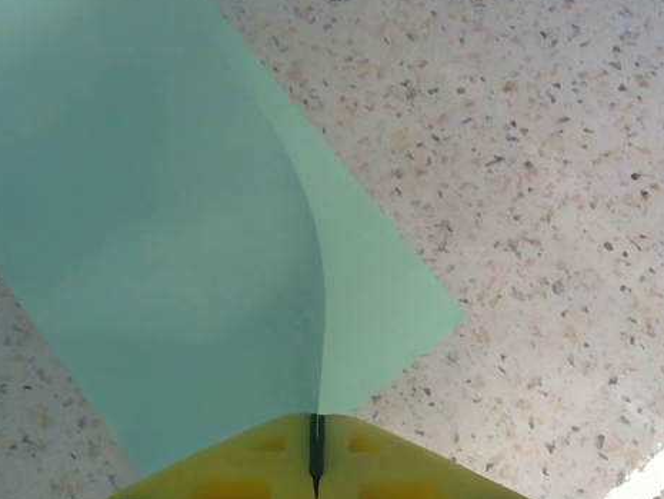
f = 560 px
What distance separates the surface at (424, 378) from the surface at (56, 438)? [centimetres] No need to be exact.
10
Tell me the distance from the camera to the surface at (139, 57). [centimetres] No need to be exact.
17
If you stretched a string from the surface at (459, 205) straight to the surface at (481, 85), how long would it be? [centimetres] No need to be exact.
4
